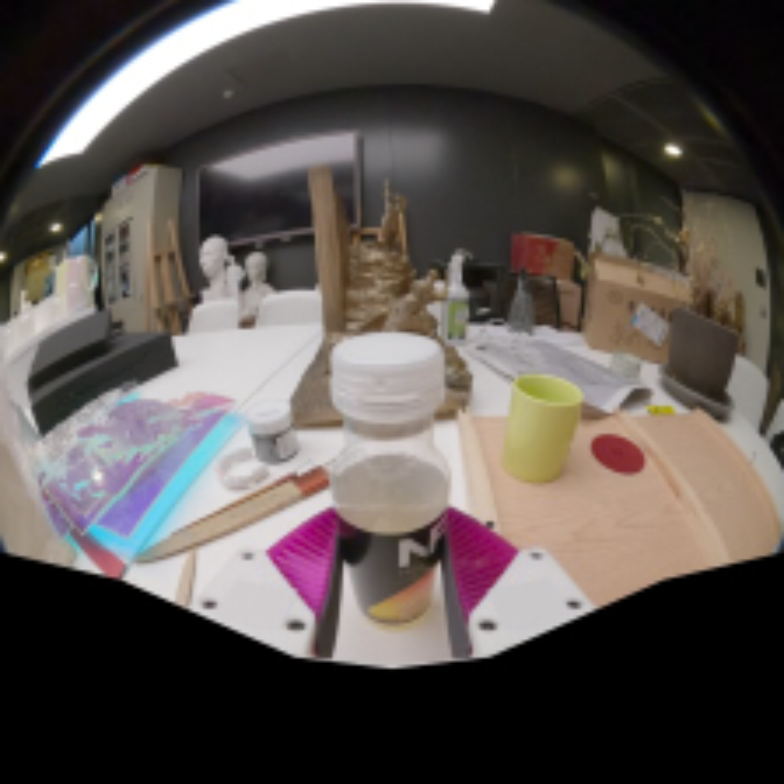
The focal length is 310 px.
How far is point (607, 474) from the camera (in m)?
0.29
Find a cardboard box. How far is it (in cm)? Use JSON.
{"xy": [617, 288], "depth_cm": 65.9}
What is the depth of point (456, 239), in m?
2.14
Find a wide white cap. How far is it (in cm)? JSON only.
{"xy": [383, 376], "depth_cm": 8.3}
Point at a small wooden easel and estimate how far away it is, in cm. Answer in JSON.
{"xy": [169, 295], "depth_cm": 200.1}
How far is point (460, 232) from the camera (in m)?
2.12
